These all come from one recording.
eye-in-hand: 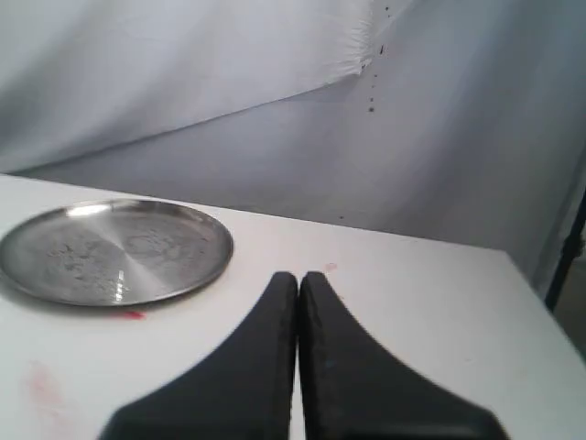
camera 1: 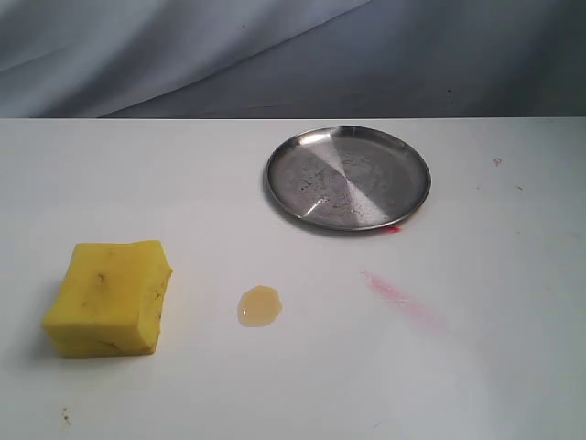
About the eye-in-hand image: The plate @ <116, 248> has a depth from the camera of 559 millimetres.
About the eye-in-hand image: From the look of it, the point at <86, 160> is 966 millimetres from the camera.
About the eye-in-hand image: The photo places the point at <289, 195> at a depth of 963 millimetres.
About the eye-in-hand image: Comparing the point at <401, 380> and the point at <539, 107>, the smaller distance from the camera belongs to the point at <401, 380>.
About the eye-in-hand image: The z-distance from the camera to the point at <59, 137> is 935 millimetres.
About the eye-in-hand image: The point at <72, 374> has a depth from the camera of 374 millimetres.
